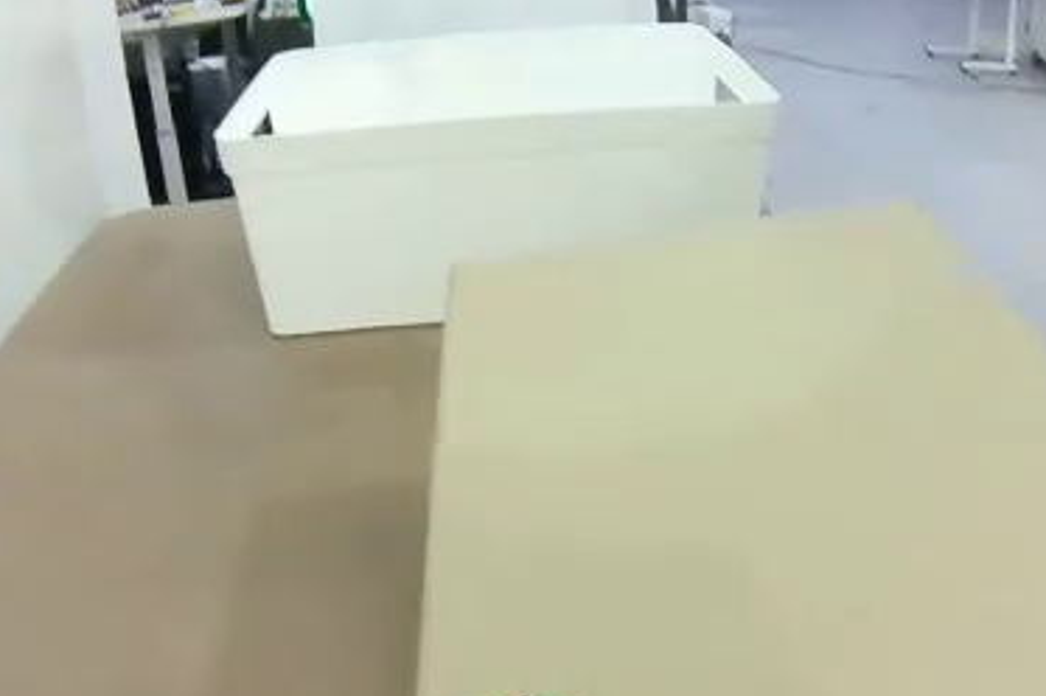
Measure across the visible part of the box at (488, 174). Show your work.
Actual size ≈ 33.1 cm
Edge pixels: (238, 198), (766, 149)
Apparent size = √((766 - 238)² + (198 - 149)²) = 530 px
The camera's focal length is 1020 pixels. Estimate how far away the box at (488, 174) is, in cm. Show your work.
Distance = focal length × actual size / apparent size = 1020 × 33.1 / 530 = 63.7 cm
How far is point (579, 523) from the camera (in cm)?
29.5
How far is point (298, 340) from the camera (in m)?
0.665
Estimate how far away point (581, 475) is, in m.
0.314
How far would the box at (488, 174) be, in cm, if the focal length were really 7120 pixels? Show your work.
Distance = focal length × actual size / apparent size = 7120 × 33.1 / 530 = 444.7 cm
